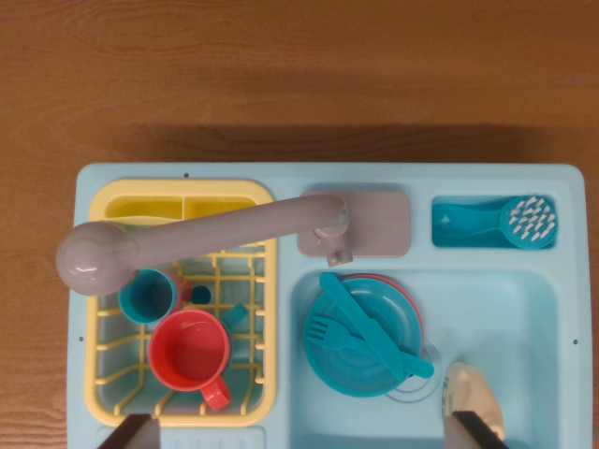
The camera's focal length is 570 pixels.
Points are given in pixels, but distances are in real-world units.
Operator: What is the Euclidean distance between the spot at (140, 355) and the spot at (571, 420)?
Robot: The segment joining the spot at (140, 355) and the spot at (571, 420) has a length of 33.8 centimetres.
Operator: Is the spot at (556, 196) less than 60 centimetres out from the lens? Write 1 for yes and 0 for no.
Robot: 1
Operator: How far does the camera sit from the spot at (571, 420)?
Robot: The scene depth at the spot at (571, 420) is 42.5 centimetres.
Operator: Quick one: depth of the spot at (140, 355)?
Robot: Measured from the camera, the spot at (140, 355) is 47.6 centimetres away.
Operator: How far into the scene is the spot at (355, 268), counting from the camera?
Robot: The spot at (355, 268) has a depth from the camera of 43.5 centimetres.
